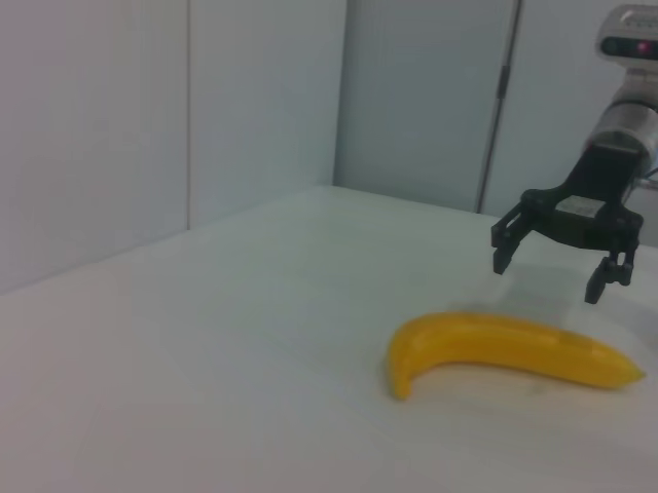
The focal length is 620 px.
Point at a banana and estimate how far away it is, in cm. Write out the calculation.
Pixel: (435, 339)
Edge pixels: (388, 358), (609, 347)
Apparent span = √((609 - 388)² + (358 - 347)²) = 221 px
Real span ≈ 18.1 cm
Distance = focal length × real span / apparent span = 620 × 18.1 / 221 = 50.8 cm
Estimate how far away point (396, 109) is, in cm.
103.6
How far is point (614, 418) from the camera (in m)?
0.47
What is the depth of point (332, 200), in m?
0.99
